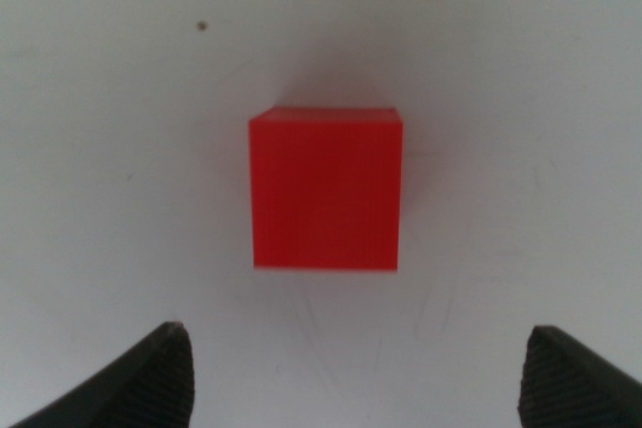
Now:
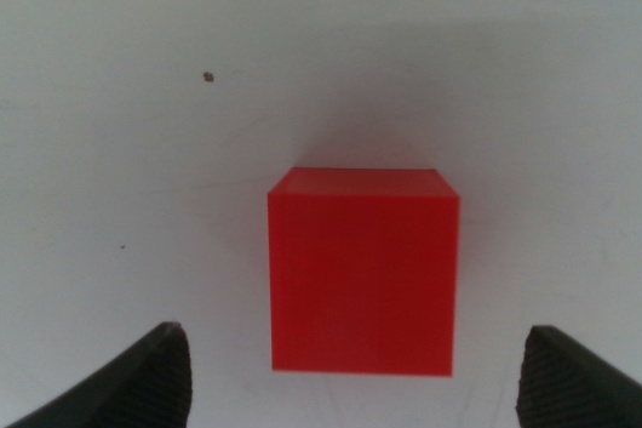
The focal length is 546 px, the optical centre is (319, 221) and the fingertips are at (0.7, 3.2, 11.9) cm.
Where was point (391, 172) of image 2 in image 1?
[357, 110]
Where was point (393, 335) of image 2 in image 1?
[349, 237]
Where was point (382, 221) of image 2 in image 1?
[339, 143]
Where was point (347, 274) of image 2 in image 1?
[312, 188]
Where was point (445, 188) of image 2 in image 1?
[397, 121]
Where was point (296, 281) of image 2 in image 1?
[271, 194]
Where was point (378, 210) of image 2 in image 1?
[336, 134]
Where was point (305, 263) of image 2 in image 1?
[279, 179]
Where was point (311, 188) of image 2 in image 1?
[285, 118]
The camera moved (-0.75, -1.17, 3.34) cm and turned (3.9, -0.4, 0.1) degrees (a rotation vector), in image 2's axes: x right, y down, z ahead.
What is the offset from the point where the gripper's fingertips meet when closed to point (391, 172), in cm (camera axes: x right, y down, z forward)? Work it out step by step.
Match in image 1: (357, 110)
Lens distortion: small
Without the rotation = (357, 110) rotated by (-3.9, 0.4, -0.1) degrees = (360, 148)
Shift in x = 360 − 391 = -31 px
Pixels from centre = 360 − 319 = 41 px
Depth = (focal length × move right − pixels from centre × move ahead) ÷ shift = (546 × (-0.75) − 41 × 3.34) ÷ (-31) = (-409.5 − 136.94) ÷ (-31) = -546.44 ÷ (-31) = 17.6 cm
Right of the camera = (x − centre x) × depth ÷ focal length = (391 − 319) × 17.6 ÷ 546 = 2.3 cm
Down from the camera = (y − centre y) × depth ÷ focal length = (172 − 221) × 17.6 ÷ 546 = -1.6 cm
Offset = (right, down, depth) − fingertips = (2.3, -1.6, 17.6) − (0.7, 3.2, 11.9) = (1.6, -4.8, 5.7) cm
Between the fingers? no
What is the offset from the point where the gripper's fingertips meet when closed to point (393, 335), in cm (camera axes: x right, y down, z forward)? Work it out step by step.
Match in image 1: (349, 237)
Lens distortion: small
Without the rotation = (349, 237) rotated by (-3.9, 0.4, -0.1) degrees = (353, 274)
Shift in y = 274 − 335 = -61 px
Pixels from centre = 274 − 221 = 53 px
Depth = (focal length × move down − pixels from centre × move ahead) ÷ shift = (546 × (-1.17) − 53 × 3.34) ÷ (-61) = (-638.82 − 177.02) ÷ (-61) = -815.84 ÷ (-61) = 13.4 cm
Right of the camera = (x − centre x) × depth ÷ focal length = (393 − 319) × 13.4 ÷ 546 = 1.8 cm
Down from the camera = (y − centre y) × depth ÷ focal length = (335 − 221) × 13.4 ÷ 546 = 2.8 cm
Offset = (right, down, depth) − fingertips = (1.8, 2.8, 13.4) − (0.7, 3.2, 11.9) = (1.1, -0.4, 1.5) cm
Between the fingers? no
